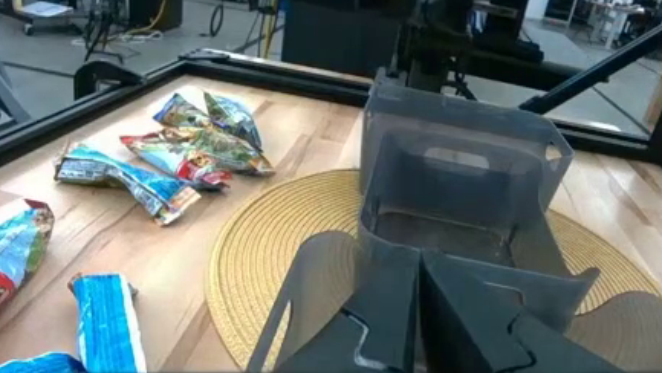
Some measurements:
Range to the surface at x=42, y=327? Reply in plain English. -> Looks like 301 mm.
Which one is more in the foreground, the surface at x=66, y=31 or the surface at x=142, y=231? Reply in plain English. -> Closer: the surface at x=142, y=231
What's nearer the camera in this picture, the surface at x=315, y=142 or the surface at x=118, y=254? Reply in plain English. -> I'd say the surface at x=118, y=254.
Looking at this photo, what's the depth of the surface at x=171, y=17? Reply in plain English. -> The depth is 3449 mm.
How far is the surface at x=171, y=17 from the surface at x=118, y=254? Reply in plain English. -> My estimate is 3431 mm.
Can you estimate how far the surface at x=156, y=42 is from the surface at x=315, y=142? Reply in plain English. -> 2864 mm or so.
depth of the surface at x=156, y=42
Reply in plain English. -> It's 3112 mm away.
